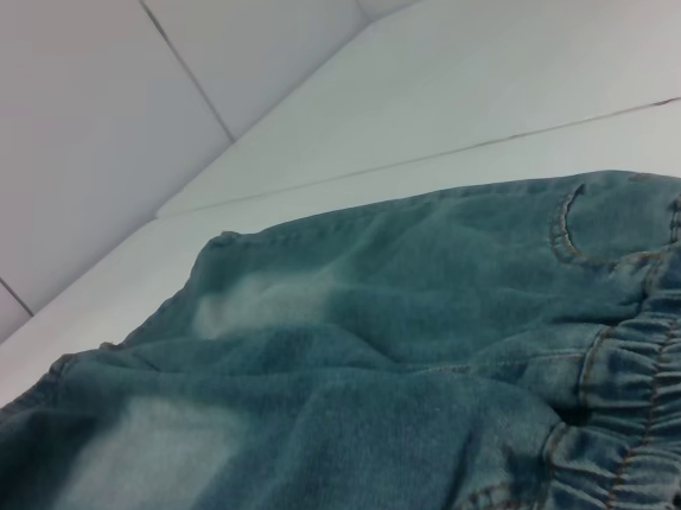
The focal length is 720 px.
(1) Judging from the image, how far is the gathered waistband at 656,369 from the spot at pixel 97,133, in cm?
Solution: about 85.8 centimetres
(2) Tell me whether the spot at pixel 97,133 is closer to the camera than the gathered waistband at 656,369. True or false?
Solution: false
(3) Which one is less deep in the scene, the spot at pixel 304,337 or the spot at pixel 170,36?
Solution: the spot at pixel 304,337
(4) Estimate how far from the lens the spot at pixel 21,273 is. (Unit: cm)
Solution: about 89.7 centimetres
